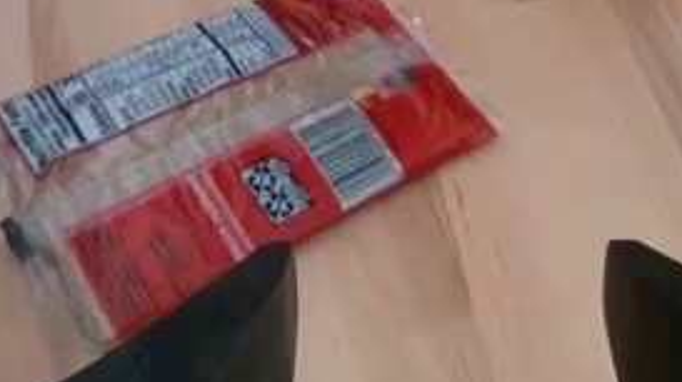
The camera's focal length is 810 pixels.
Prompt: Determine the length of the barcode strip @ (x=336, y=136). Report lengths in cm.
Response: 3.8 cm

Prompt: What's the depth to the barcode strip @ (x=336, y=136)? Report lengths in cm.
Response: 30.3 cm

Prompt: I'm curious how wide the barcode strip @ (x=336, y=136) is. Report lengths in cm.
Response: 2.6 cm

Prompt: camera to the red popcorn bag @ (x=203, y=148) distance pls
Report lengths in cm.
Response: 29.2 cm

